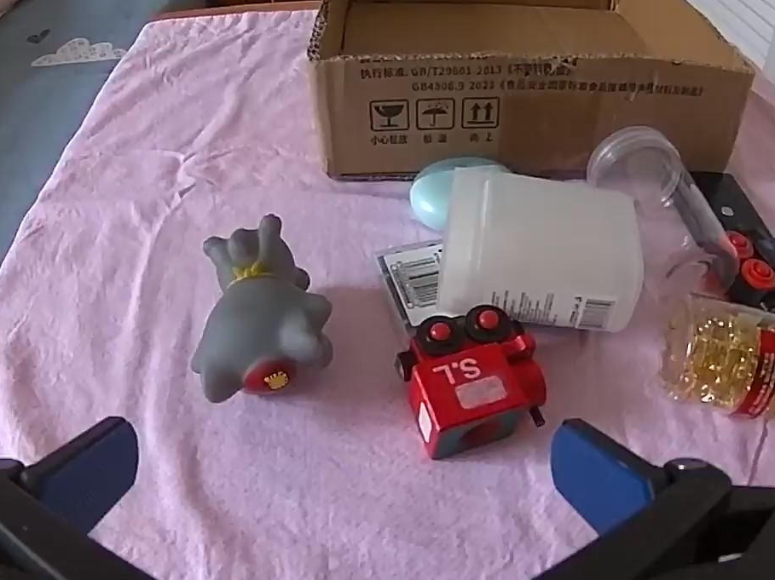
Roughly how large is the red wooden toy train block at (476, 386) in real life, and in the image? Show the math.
Physical size ≈ 5.0 cm
Endpoints: (453, 318), (494, 439)
Apparent size = √((494 − 453)² + (439 − 318)²) = 128 px
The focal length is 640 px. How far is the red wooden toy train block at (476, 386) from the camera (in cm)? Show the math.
Distance = focal length × physical size ÷ apparent size = 640 × 5.0 ÷ 128 = 25.0 cm
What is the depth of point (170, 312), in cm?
29.7
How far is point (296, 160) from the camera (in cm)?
37.7
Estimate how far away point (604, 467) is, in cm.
11.1
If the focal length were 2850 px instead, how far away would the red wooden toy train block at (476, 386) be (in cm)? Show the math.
Distance = focal length × physical size ÷ apparent size = 2850 × 5.0 ÷ 128 = 111.3 cm
